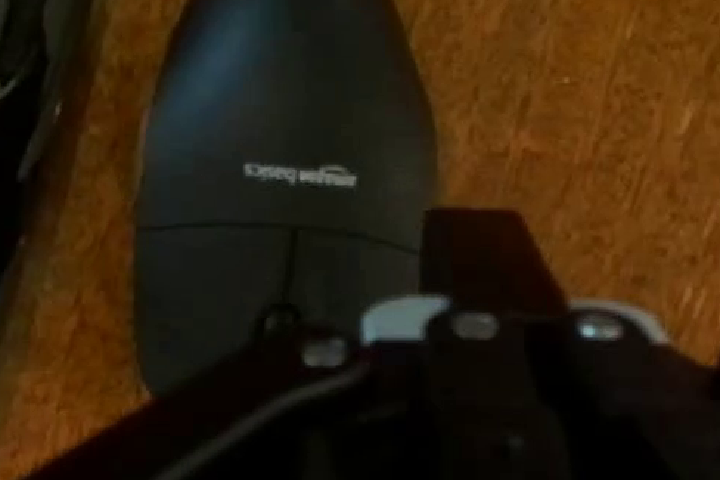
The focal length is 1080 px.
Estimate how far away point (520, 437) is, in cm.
9.9
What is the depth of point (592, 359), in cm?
12.1
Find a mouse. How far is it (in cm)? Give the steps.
Position in the image: (286, 146)
Edges: (140, 160), (435, 160)
Apparent size = 435 − 140 = 295 px
True size ≈ 5.9 cm
Depth = focal length × true size / apparent size = 1080 × 5.9 / 295 = 21.6 cm
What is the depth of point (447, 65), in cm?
24.2
